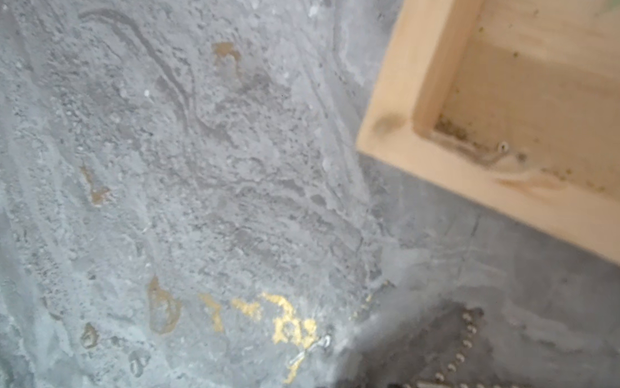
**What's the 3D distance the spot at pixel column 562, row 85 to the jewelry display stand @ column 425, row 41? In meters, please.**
0.040

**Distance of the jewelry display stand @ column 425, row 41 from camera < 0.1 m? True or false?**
true

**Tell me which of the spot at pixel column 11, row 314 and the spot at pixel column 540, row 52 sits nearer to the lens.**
spot at pixel column 540, row 52

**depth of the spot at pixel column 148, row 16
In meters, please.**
0.121

